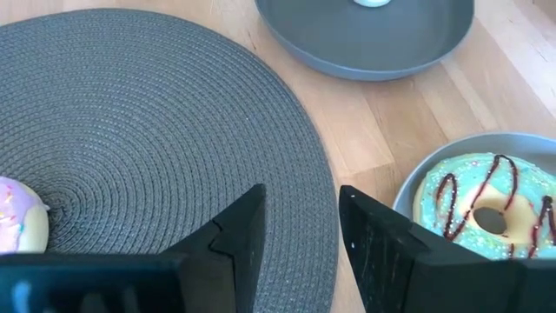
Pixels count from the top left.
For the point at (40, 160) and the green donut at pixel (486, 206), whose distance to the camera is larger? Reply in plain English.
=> Of the point at (40, 160) and the green donut at pixel (486, 206), the camera is farther from the point at (40, 160).
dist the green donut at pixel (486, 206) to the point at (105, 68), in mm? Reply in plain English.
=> Taking depth into account, the green donut at pixel (486, 206) and the point at (105, 68) are 293 millimetres apart.
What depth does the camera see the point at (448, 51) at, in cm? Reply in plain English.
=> Seen from the camera, the point at (448, 51) lies at a depth of 22 centimetres.
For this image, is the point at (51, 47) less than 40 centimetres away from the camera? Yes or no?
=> yes
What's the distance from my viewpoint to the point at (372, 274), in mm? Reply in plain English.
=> The depth of the point at (372, 274) is 77 millimetres.
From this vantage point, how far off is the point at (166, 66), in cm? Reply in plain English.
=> From the viewpoint of this photo, the point at (166, 66) is 23 centimetres away.
